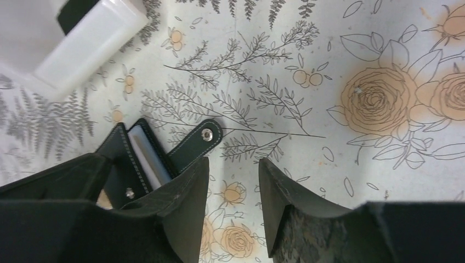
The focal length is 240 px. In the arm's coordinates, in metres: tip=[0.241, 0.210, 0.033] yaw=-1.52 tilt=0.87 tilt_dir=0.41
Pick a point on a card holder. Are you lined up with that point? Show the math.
Card holder: pixel (128, 186)
Going straight down, the gripper lands at: (249, 156)
Gap right in the image ≈ -0.108 m
Gap up in the image ≈ -0.032 m
Image right, in the arm's axes = (cos(yaw), sin(yaw)) = (cos(-1.52), sin(-1.52)) = (0.051, -0.999)
Image up, in the arm's axes = (-sin(yaw), cos(yaw)) = (0.999, 0.051)
Move = gap right · image right + gap up · image up = -0.108 · (0.051, -0.999) + (-0.032) · (0.999, 0.051) = (-0.037, 0.106) m
New position = tip + move = (0.241, 0.210) + (-0.037, 0.106) = (0.204, 0.316) m
Distance to move = √((-0.037)² + 0.106²) = 0.112 m
Lined up (within 0.02 m)? 0.112 ≥ 0.02, so no
